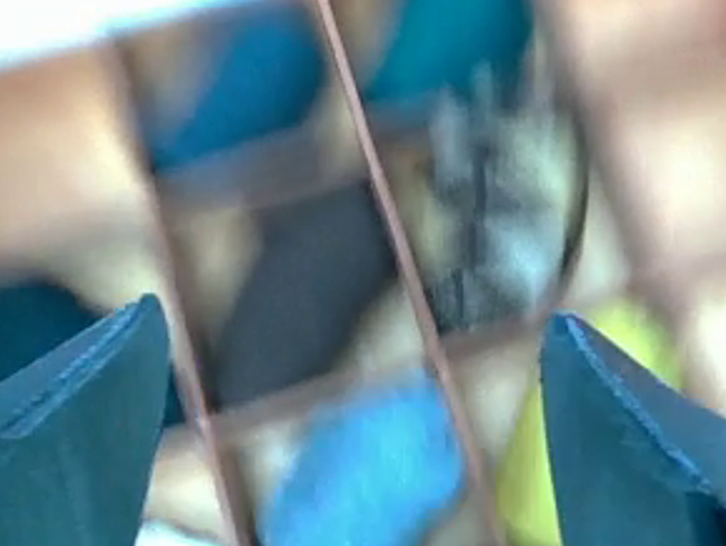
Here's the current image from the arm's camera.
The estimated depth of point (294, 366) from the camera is 358 mm.
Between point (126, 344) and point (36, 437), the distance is 31 mm.
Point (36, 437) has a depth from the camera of 99 mm.
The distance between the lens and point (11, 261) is 394 mm.
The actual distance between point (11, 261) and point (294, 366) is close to 126 mm.
